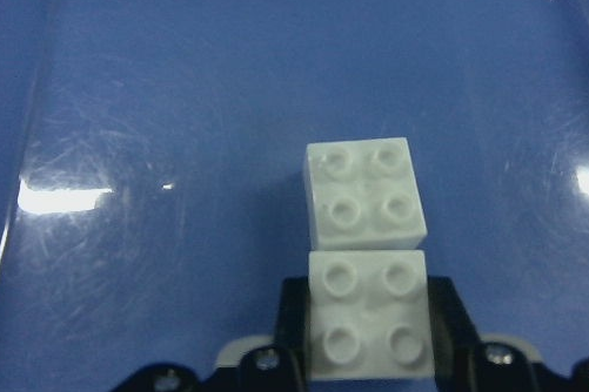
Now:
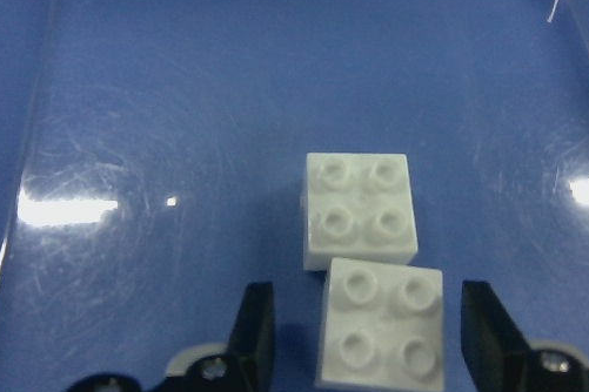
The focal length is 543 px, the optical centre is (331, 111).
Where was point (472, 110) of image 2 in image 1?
[472, 84]
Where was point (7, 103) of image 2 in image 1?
[13, 74]
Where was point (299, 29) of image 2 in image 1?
[301, 4]
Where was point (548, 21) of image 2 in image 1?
out of view
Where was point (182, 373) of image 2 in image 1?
on the gripper
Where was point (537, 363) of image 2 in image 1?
on the gripper
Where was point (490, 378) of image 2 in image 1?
on the gripper
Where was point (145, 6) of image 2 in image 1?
out of view
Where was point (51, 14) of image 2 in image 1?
out of view
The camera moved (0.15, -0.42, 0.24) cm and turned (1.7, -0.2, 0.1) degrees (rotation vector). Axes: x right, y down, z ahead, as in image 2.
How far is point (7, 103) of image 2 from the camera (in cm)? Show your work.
Same point in image 1: (13, 74)
Lens distortion: small
Corrected for the turn = (13, 74) rotated by (-1.7, 0.2, -0.1) degrees = (16, 91)
Parallax in y = 91 − 103 = -12 px
Pixels from centre = 91 − 111 = -20 px
Depth = (focal length × move down − pixels from centre × move ahead) / parallax = (543 × (-0.42) − (-20) × 0.24) / (-12) = (-228.06 − (-4.8)) / (-12) = -223.26 / (-12) = 18.6 cm
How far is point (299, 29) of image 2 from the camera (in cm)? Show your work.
Same point in image 1: (301, 4)
Lens distortion: small
Corrected for the turn = (301, 4) rotated by (-1.7, 0.2, -0.1) degrees = (303, 21)
Parallax in y = 21 − 29 = -8 px, too small to triangulate
Estimated depth ≈ 22.2 cm
